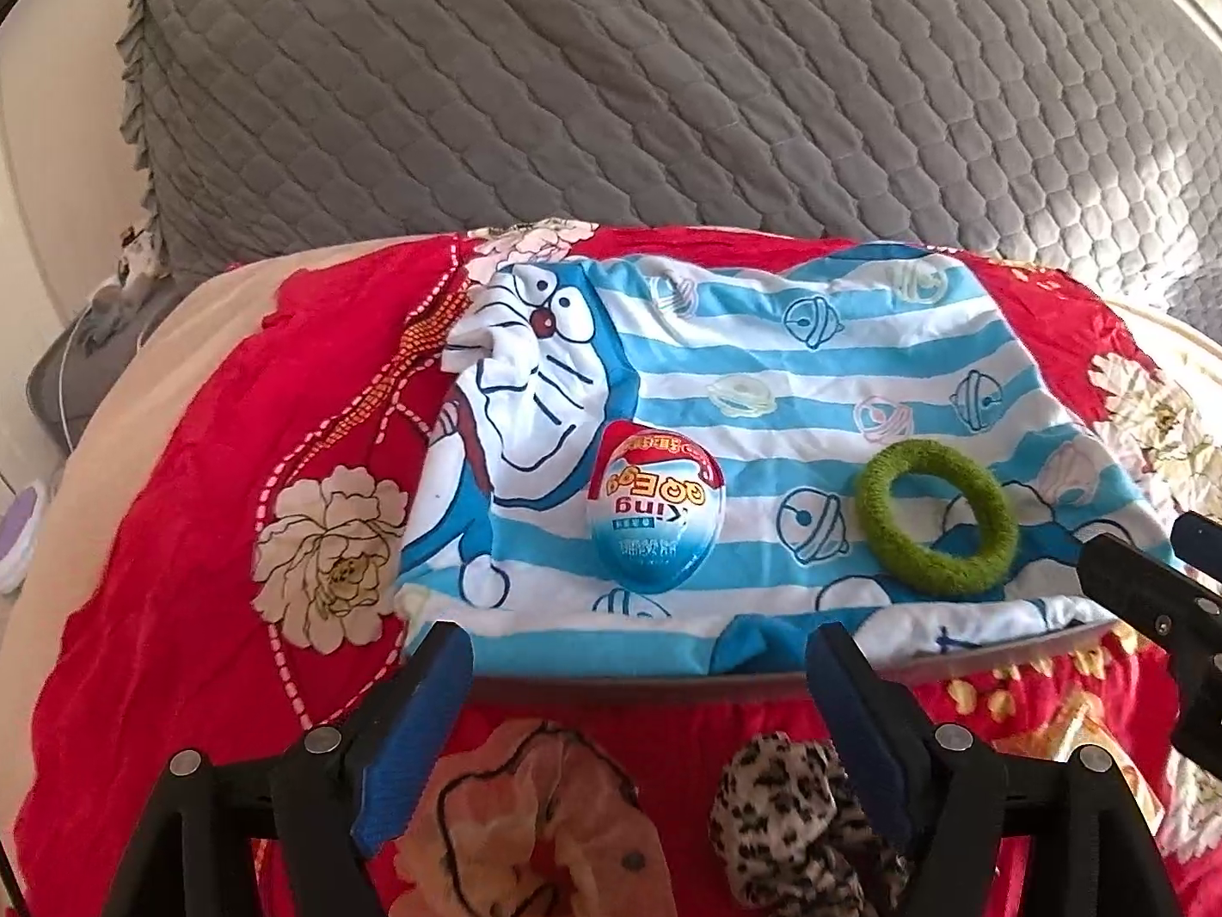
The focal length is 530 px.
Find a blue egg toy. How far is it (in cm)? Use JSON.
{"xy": [659, 490], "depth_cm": 18.7}
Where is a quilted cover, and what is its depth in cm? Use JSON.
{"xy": [745, 86], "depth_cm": 38.3}
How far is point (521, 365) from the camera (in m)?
0.24
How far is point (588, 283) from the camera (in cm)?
29.1
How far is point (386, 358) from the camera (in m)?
0.30
